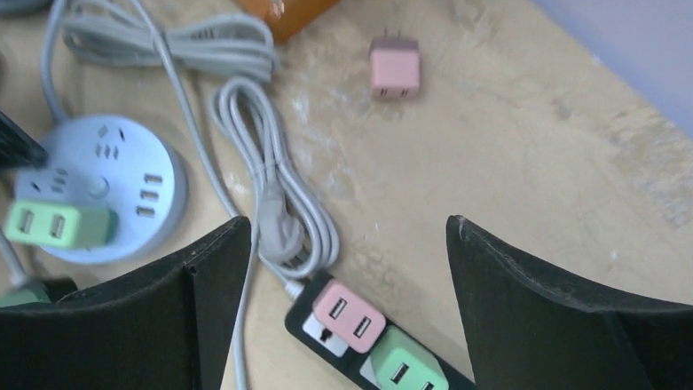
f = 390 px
sideways move needed to align with the green plug @ (406, 365), in cm? Tell me briefly.
Just about 3.3cm right.
Is the black power strip positioned less than 6.9cm from the arm's fingertips?
No.
Distance, please: fingertips to the dusty-pink square USB plug @ (349, 316). Give it in cm. Tell me briefly.
10.0cm from the fingertips.
